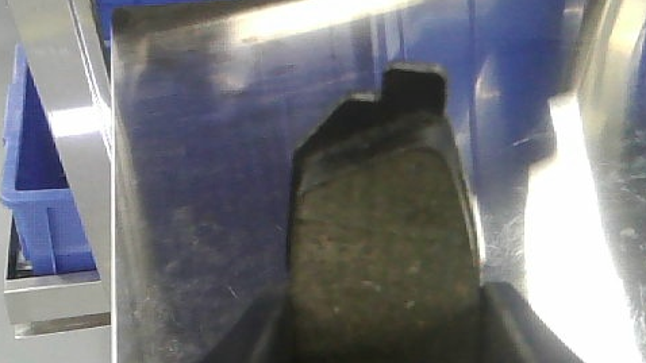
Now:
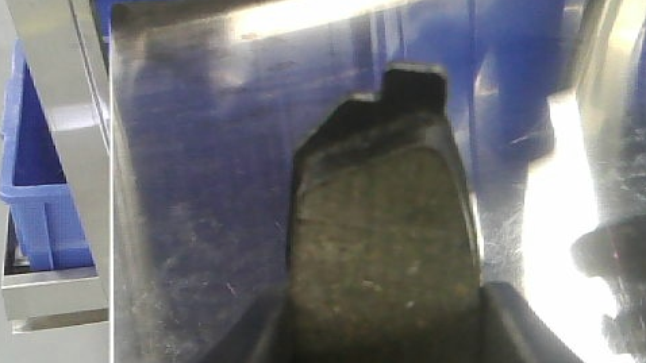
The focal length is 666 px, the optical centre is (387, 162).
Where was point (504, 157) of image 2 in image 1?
[505, 159]
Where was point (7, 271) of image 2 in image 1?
[9, 276]
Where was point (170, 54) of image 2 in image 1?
[172, 58]
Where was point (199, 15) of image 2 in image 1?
[200, 19]
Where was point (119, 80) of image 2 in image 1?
[121, 84]
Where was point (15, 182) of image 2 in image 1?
[18, 187]
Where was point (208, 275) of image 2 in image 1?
[210, 279]
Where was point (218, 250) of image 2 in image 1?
[219, 253]
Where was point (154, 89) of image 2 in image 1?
[156, 93]
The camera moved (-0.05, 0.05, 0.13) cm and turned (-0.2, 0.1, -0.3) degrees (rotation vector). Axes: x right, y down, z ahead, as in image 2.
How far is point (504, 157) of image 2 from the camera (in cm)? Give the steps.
Same point in image 1: (505, 159)
Lens distortion: small
Without the rotation = (505, 159) rotated by (0.2, -0.1, 0.3) degrees = (504, 157)
Disparity in x = 504 - 504 = 0 px, too small to triangulate
Estimated depth: about 49.6 cm
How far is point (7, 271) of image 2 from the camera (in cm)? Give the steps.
Same point in image 1: (9, 276)
Lens distortion: small
Without the rotation = (9, 276) rotated by (0.2, -0.1, 0.3) degrees = (7, 272)
Disparity in y = 272 - 271 = 1 px, too small to triangulate
Estimated depth: about 97.2 cm
